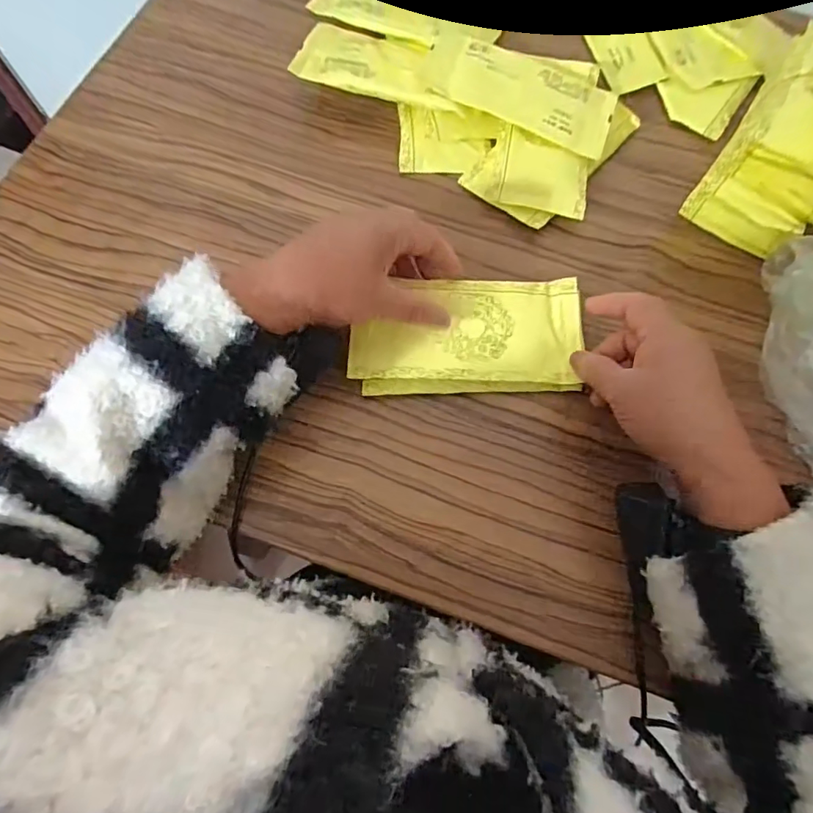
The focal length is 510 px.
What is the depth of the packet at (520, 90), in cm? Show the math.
Edge pixels: (430, 51), (609, 126)
Real size: about 17.3 cm
Size in pixels = sqrt((609 - 430)^2 + (126 - 51)^2) = 194 px
Distance = focal length * real size / size in pixels = 510 * 17.3 / 194 = 45.5 cm
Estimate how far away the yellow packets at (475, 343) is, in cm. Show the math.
Edge pixels: (348, 344), (584, 338)
Real size: about 17.9 cm
Size in pixels = sqrt((584 - 348)^2 + (344 - 338)^2) = 236 px
Distance = focal length * real size / size in pixels = 510 * 17.9 / 236 = 38.7 cm
